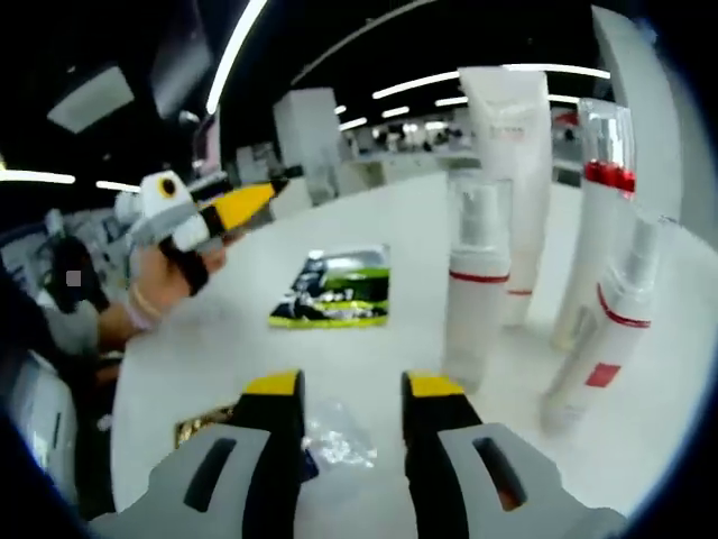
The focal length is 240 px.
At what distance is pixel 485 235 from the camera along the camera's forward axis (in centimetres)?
8.3

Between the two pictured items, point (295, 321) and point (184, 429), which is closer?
point (184, 429)

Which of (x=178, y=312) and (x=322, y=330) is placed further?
(x=178, y=312)

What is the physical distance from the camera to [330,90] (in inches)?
149.27

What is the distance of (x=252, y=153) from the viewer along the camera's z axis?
4210 mm

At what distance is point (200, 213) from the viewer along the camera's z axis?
0.554ft

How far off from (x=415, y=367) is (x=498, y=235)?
0.110 metres

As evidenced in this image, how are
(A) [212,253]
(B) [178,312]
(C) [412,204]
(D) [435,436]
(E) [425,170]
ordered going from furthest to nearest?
(E) [425,170], (C) [412,204], (B) [178,312], (A) [212,253], (D) [435,436]

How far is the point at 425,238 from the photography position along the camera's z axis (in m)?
0.342

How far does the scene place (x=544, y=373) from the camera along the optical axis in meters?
0.114

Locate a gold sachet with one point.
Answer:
(201, 422)

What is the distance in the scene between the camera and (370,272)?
0.279 m

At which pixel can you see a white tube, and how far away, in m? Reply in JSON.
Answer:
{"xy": [527, 180], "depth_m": 0.111}

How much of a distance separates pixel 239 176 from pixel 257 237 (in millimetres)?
4715

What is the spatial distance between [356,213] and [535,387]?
0.492 m

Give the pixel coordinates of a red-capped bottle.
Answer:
(600, 219)

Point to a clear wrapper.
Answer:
(337, 432)

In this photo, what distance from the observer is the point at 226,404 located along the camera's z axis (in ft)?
0.464

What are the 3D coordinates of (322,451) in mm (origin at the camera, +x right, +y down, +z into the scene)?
(-19, 106, 107)

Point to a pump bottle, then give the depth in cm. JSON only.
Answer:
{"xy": [477, 286], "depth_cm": 9.0}

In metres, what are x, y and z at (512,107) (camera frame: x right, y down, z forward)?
(0.095, -0.098, 0.096)

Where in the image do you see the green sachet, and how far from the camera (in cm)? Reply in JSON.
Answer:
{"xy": [337, 294], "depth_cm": 25.0}

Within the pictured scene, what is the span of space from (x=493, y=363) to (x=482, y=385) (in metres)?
0.022
